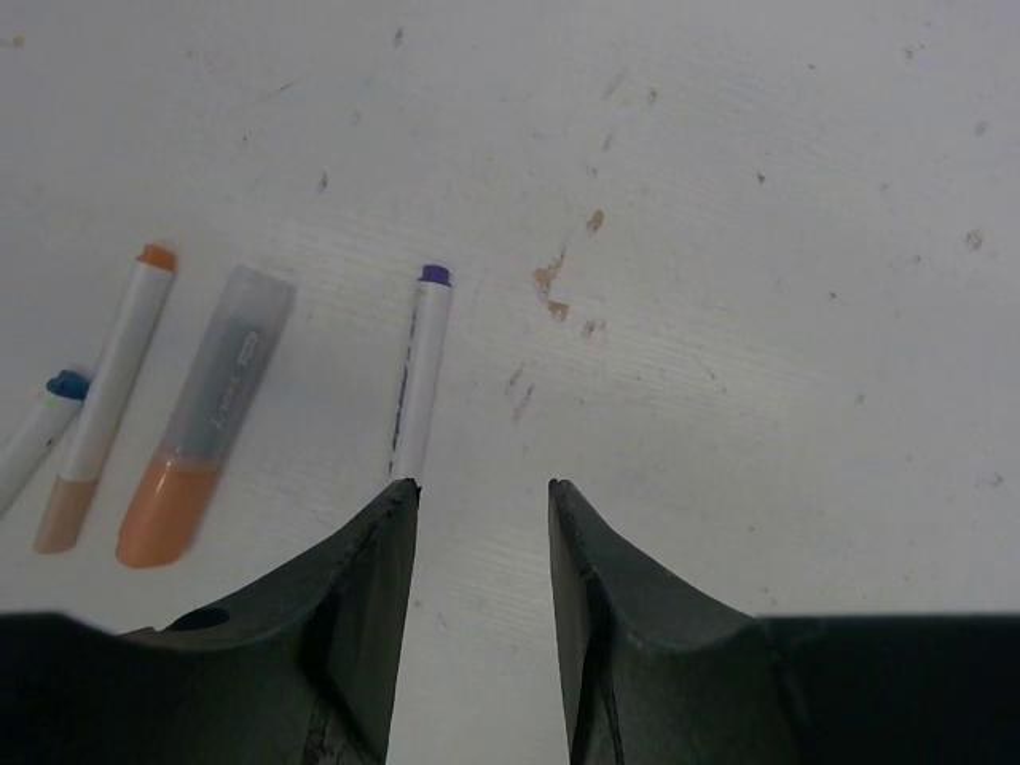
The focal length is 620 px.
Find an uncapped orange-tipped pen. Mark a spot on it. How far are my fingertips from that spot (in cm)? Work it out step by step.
Where the fingertips would meet: at (485, 490), depth ≈ 14.8 cm
Uncapped orange-tipped pen: at (104, 400), depth ≈ 22.8 cm
Forward = object depth - fingertip depth = 22.8 - 14.8 = 8.0 cm
Right of the fingertips ≈ -14.6 cm
Down from the fingertips ≈ -2.0 cm
Straight-line distance = sqrt(forward^2 + right^2 + down^2) = sqrt(8.0^2 + (-14.6)^2 + (-2.0)^2) = 16.8 cm
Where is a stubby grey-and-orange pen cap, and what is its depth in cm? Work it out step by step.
Pixel: (209, 418)
Opposite edges: (141, 567), (267, 274)
Span in pixels = sqrt((267 - 141)^2 + (567 - 274)^2) = 319 px
Actual span ≈ 11.6 cm
Distance = focal length * actual span / span in pixels = 620 * 11.6 / 319 = 22.5 cm
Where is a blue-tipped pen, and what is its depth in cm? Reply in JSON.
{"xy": [35, 427], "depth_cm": 22.7}
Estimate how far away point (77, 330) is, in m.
0.233
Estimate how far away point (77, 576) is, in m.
0.240
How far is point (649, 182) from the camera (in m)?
0.246
